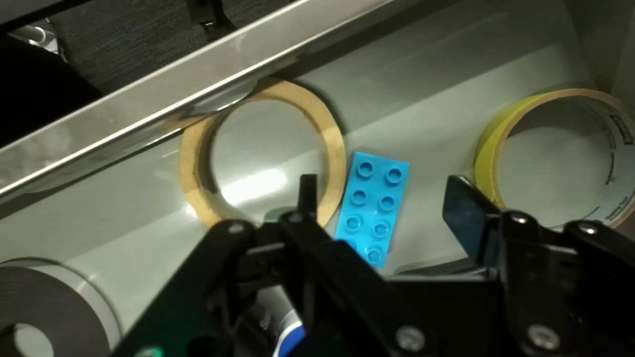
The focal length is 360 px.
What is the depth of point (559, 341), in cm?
6.7
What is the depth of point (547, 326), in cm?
7.0
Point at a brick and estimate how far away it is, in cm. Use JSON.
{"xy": [373, 203], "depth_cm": 25.4}
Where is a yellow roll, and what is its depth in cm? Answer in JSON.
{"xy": [486, 144], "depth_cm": 24.3}
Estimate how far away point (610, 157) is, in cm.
25.4
